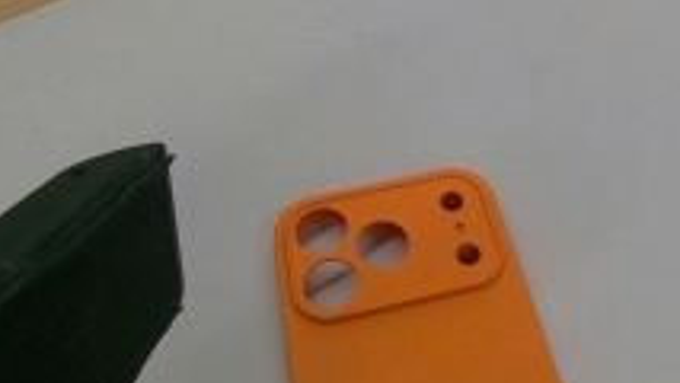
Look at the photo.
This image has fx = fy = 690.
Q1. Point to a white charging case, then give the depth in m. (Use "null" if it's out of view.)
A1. null

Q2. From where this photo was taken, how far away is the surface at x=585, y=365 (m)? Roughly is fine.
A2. About 0.21 metres.

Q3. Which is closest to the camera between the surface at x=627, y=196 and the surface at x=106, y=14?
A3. Going with the surface at x=627, y=196.

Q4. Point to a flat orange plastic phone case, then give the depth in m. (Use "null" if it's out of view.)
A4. x=435, y=365, 0.20 metres

